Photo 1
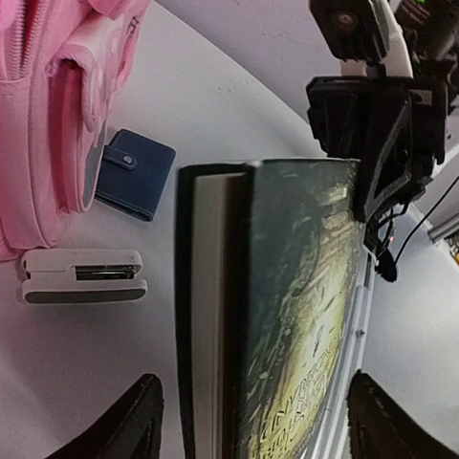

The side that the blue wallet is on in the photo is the left.
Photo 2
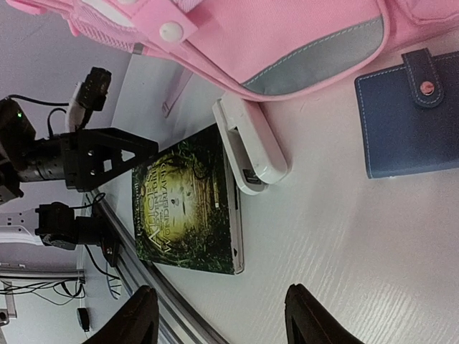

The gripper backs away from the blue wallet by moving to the left.
